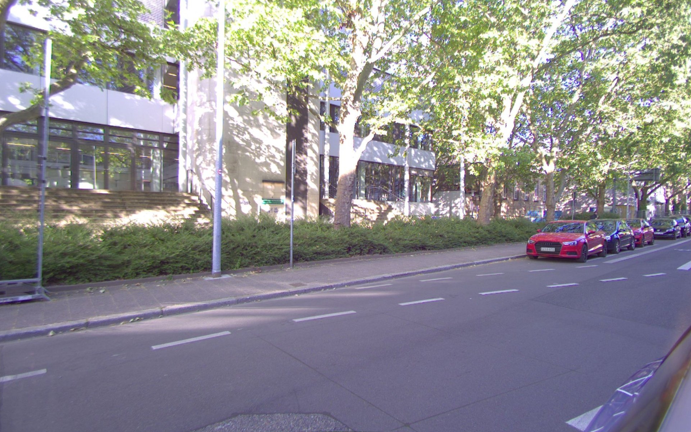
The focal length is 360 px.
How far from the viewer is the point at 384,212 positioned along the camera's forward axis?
867 inches

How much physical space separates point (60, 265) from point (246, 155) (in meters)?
11.3

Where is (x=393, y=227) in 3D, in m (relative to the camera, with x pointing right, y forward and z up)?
(1.81, 13.43, -0.43)

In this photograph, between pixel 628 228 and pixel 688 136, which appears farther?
pixel 688 136

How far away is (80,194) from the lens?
13.3 m

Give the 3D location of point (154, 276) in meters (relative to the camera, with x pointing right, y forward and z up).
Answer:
(-3.91, 7.31, -1.21)

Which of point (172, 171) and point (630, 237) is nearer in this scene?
point (630, 237)

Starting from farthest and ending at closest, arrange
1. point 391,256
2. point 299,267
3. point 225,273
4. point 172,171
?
point 172,171, point 391,256, point 299,267, point 225,273

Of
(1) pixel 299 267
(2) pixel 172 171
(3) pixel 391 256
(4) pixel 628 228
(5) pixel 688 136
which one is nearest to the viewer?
(1) pixel 299 267

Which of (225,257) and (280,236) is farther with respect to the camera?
(280,236)

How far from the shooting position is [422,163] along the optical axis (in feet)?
110

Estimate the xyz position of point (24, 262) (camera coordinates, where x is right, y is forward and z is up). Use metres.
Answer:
(-5.58, 6.16, -0.78)

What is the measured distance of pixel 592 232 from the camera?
12.8 meters

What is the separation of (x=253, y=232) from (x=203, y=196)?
8.01 metres

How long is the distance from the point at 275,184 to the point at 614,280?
14091 mm

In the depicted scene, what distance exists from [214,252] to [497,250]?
11105mm

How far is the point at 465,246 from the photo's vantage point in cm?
1481

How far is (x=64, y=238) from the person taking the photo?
6.83 m

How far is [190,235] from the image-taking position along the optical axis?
28.3 feet

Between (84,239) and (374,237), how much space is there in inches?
308

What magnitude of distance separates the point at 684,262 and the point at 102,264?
16.5 meters

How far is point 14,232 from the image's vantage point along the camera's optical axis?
7242mm

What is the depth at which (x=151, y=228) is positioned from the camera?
8.52 metres
